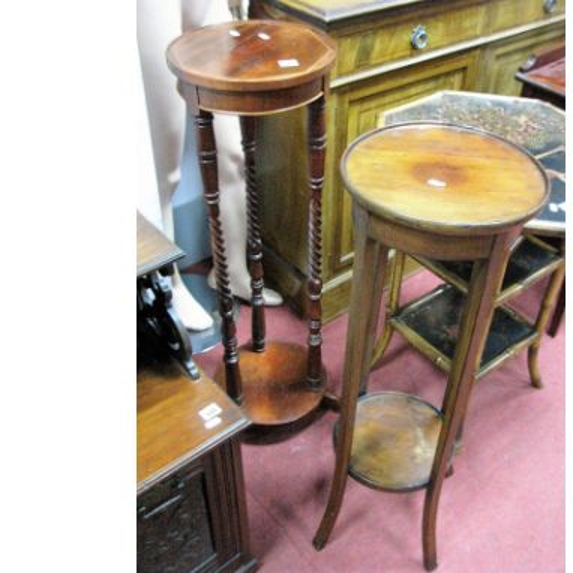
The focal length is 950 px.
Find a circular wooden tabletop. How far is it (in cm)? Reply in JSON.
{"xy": [444, 177], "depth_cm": 159.8}
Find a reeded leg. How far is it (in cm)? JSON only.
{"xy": [354, 363], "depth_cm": 174.9}
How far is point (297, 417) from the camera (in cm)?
223.1
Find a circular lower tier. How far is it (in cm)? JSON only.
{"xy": [276, 384], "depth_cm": 230.4}
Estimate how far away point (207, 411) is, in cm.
176.2
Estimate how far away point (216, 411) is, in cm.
176.2
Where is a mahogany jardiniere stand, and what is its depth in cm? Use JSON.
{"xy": [248, 95], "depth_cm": 169.2}
